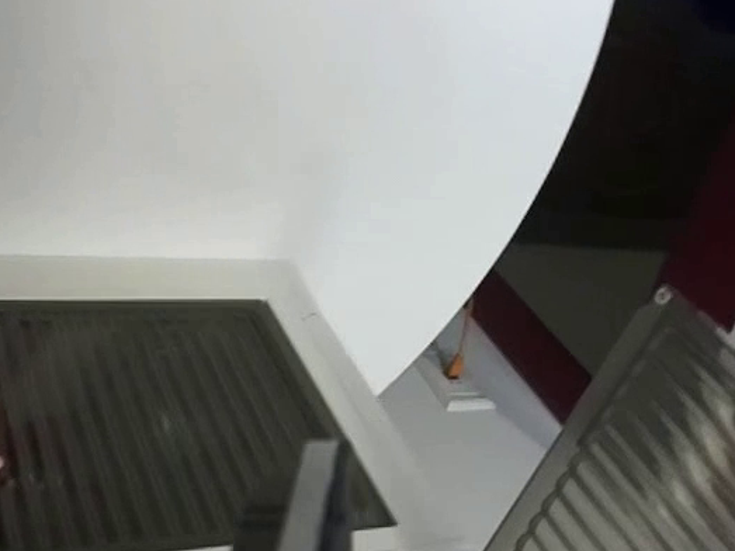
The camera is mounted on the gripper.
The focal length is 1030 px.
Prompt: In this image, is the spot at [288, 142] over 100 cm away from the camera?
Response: no

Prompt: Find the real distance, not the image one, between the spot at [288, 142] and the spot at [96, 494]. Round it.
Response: 25 cm

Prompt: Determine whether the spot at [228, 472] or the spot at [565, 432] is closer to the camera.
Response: the spot at [565, 432]

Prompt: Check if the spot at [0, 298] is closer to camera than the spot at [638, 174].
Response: yes

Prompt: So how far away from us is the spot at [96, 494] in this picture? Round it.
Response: 48 cm

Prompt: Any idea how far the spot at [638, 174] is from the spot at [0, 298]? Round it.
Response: 86 cm

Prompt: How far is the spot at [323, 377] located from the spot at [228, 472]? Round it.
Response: 10 cm

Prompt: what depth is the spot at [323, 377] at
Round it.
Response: 59 cm

